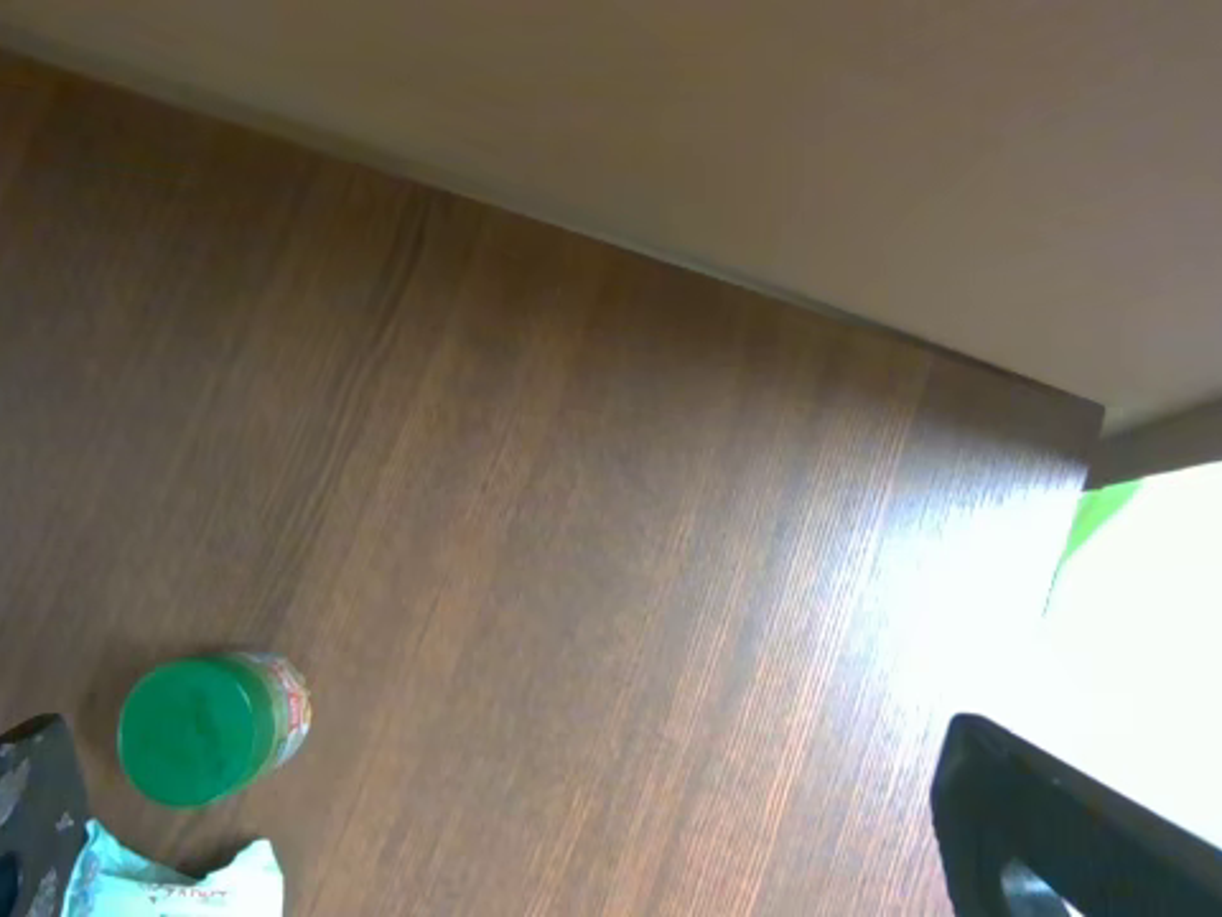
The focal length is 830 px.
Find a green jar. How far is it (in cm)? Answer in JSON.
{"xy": [220, 709], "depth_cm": 37.3}
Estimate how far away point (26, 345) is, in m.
0.500
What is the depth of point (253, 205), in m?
0.503
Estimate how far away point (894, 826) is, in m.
0.424
